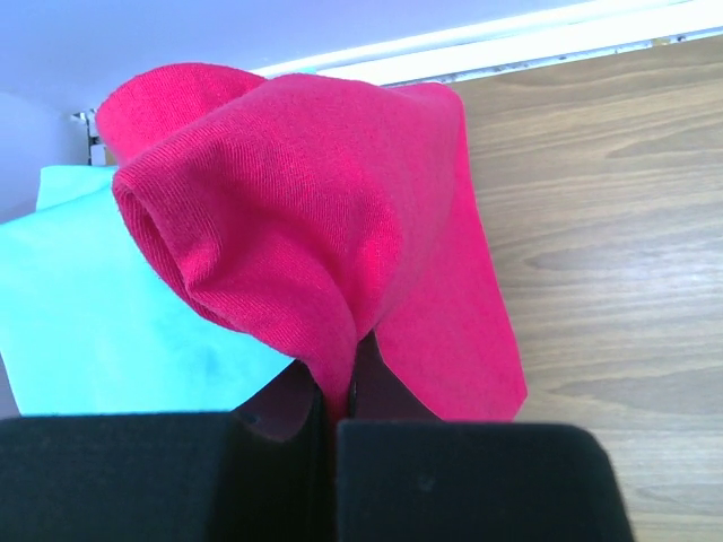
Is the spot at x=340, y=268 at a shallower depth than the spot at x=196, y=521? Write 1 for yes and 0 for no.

0

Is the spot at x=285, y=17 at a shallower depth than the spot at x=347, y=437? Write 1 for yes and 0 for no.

0

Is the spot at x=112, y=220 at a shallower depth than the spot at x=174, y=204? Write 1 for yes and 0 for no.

0

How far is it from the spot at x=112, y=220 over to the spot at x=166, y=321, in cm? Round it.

7

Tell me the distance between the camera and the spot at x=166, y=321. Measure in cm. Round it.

27

